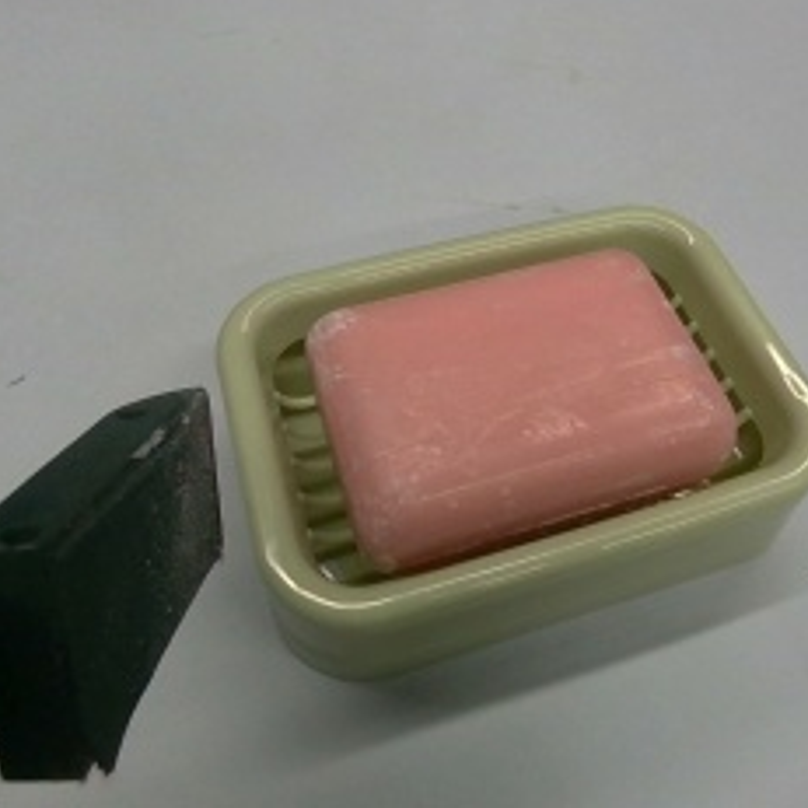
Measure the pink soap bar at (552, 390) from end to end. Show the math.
Physical size ≈ 7.4 cm
Edge pixels: (335, 451), (696, 351)
Apparent size = √((696 − 335)² + (451 − 351)²) = 375 px
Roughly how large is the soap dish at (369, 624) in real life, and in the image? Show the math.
Physical size ≈ 11.9 cm
Edge pixels: (247, 499), (793, 363)
Apparent size = √((793 − 247)² + (499 − 363)²) = 563 px
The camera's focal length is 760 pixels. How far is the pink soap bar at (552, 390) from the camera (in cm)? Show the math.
Depth = focal length × physical size ÷ apparent size = 760 × 7.4 ÷ 375 = 15.0 cm
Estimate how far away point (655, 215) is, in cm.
19.0
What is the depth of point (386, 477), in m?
0.135
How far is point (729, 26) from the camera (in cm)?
29.4
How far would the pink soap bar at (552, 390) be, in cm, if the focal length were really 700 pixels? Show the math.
Depth = focal length × physical size ÷ apparent size = 700 × 7.4 ÷ 375 = 13.8 cm
